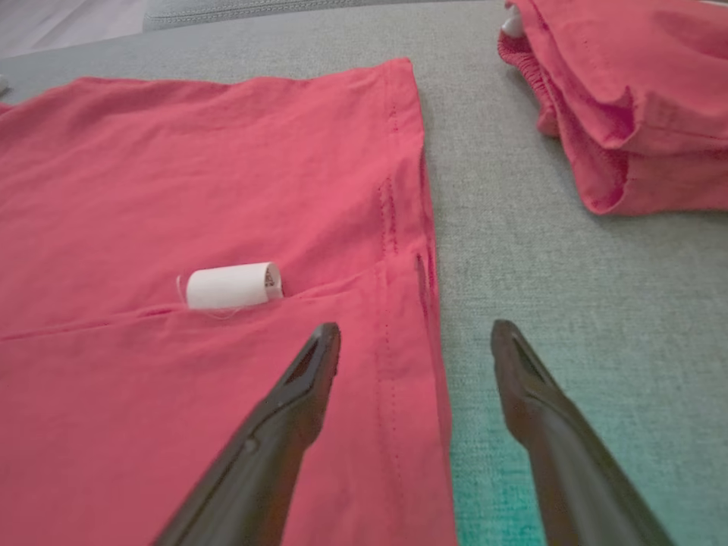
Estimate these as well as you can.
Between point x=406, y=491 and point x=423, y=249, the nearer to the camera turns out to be point x=406, y=491.
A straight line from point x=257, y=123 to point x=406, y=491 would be 0.181 meters long.
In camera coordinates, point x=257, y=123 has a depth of 0.200 meters.
